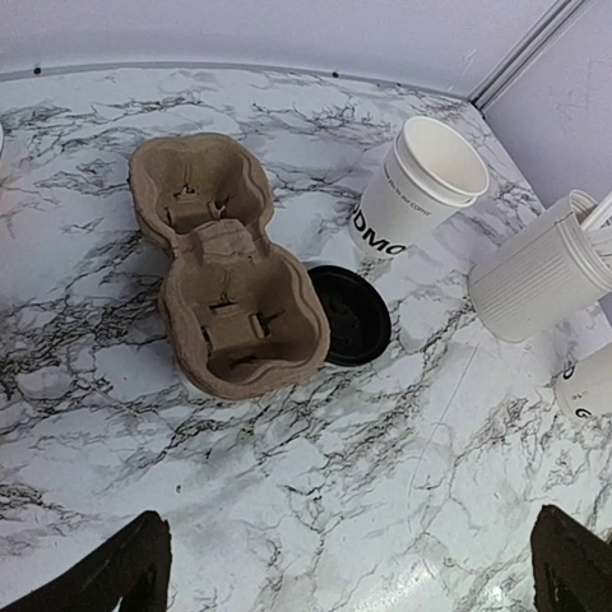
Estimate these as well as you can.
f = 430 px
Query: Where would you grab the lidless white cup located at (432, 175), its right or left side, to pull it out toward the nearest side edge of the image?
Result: Right.
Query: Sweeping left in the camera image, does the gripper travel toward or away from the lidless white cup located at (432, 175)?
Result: Away from.
